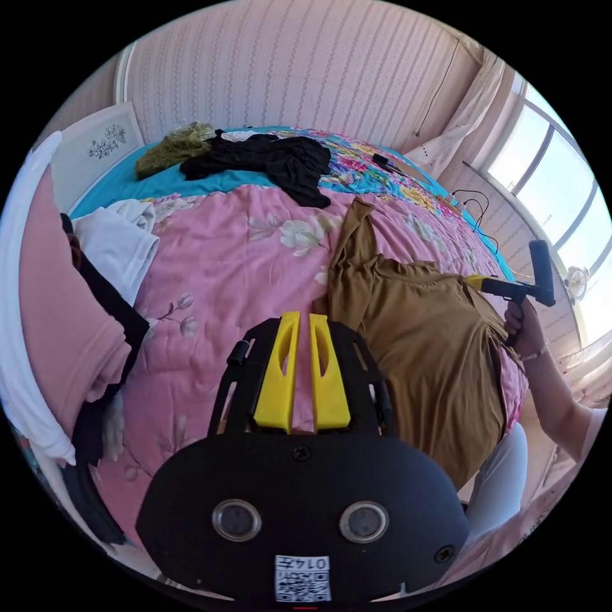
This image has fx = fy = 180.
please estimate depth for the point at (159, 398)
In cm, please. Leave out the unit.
16.7

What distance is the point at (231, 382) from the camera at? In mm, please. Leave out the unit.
72

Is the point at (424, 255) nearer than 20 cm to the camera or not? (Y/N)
N

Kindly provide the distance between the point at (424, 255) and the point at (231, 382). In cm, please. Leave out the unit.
47.1

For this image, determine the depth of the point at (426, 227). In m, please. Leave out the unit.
0.435

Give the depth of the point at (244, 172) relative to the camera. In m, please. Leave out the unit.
0.406

